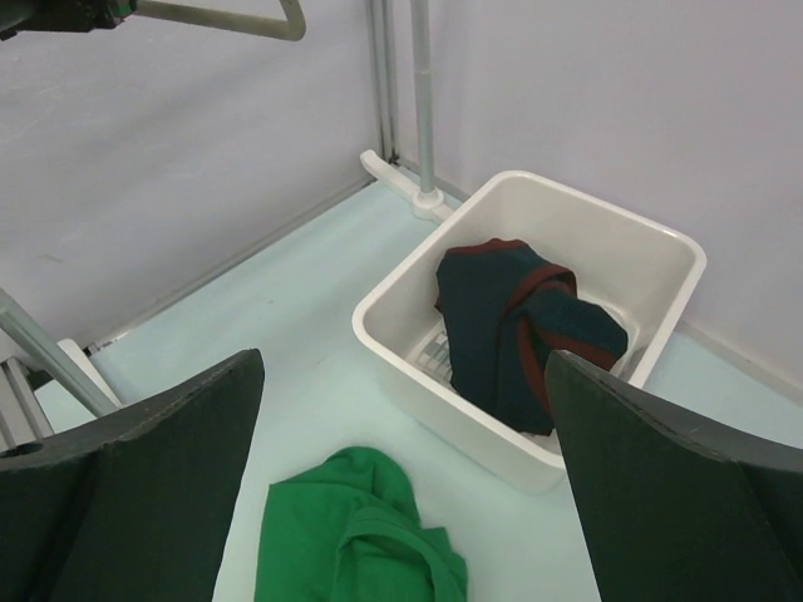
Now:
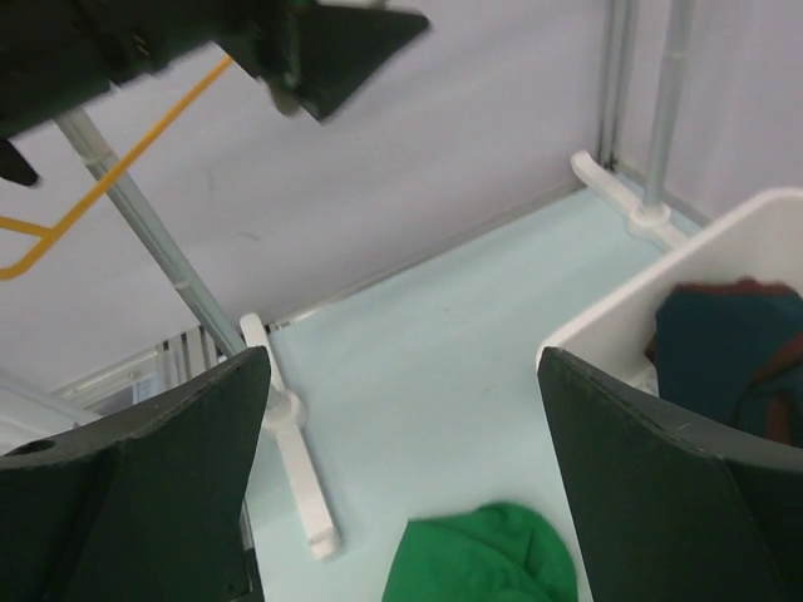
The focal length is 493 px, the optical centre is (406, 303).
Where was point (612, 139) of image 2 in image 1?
[392, 138]
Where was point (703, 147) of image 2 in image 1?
[458, 141]
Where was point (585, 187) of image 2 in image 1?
[375, 180]
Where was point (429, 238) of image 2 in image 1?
[243, 240]
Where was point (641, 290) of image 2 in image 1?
[423, 257]
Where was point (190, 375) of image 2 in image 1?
[1, 416]
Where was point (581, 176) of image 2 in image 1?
[371, 171]
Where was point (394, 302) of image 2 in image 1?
[220, 303]
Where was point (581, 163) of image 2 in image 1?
[369, 160]
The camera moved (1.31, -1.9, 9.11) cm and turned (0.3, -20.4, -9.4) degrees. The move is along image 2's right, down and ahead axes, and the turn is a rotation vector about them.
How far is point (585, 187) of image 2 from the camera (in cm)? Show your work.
Same point in image 1: (375, 180)
Lens distortion: small
Without the rotation = (375, 180) rotated by (-0.3, 20.4, 9.4) degrees = (576, 188)
Disparity in x = 576 − 585 = -9 px, too small to triangulate
Depth by eye ≈ 83.3 cm
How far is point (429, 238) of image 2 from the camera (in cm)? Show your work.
Same point in image 1: (243, 240)
Lens distortion: small
Without the rotation = (243, 240) rotated by (-0.3, 20.4, 9.4) degrees = (435, 235)
Disparity in x = 435 − 429 = 6 px, too small to triangulate
Depth by eye ≈ 83.0 cm
